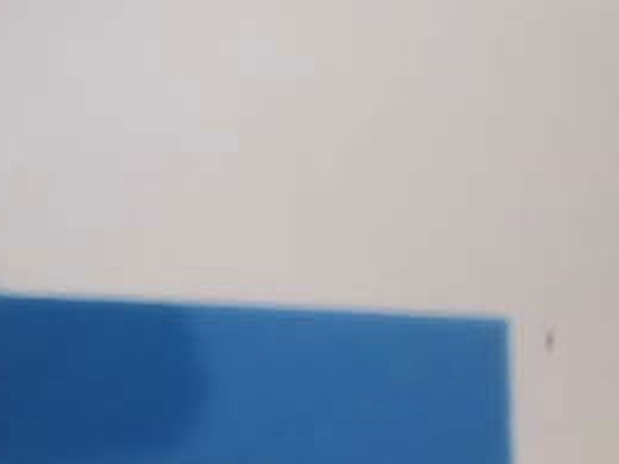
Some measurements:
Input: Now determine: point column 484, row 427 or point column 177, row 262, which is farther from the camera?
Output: point column 177, row 262
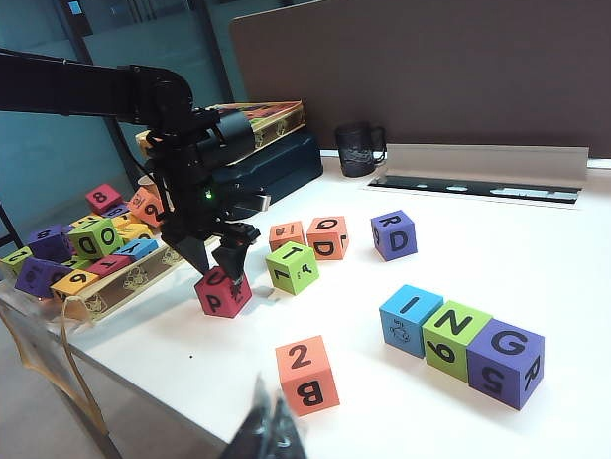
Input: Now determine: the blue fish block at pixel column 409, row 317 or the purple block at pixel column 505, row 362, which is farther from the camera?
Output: blue fish block
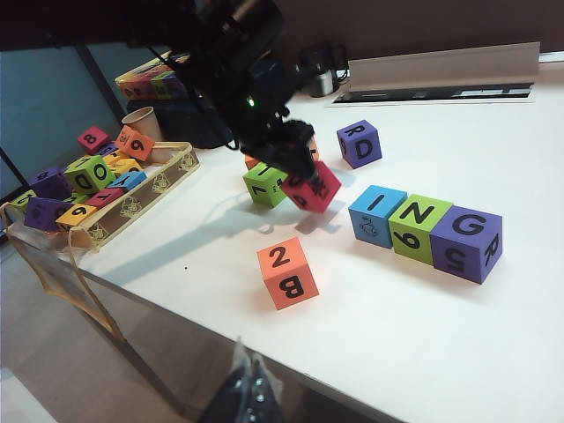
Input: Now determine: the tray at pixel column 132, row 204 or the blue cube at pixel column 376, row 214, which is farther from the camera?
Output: tray
